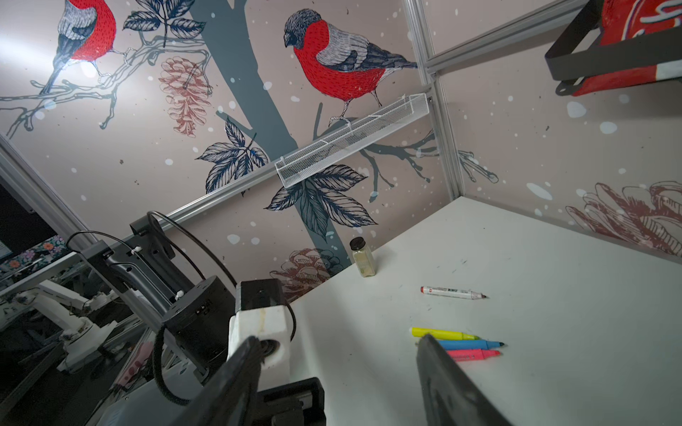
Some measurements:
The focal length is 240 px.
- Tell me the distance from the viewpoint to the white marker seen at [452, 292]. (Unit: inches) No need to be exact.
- Roughly 20 in from the viewpoint.
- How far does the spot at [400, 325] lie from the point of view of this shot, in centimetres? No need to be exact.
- Maybe 52 cm.
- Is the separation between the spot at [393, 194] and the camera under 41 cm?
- No.
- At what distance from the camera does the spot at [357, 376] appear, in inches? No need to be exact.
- It's roughly 18 in from the lens.
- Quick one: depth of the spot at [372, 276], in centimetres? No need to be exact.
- I'd estimate 68 cm.
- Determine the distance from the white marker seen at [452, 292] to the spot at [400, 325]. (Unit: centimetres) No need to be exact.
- ~13 cm
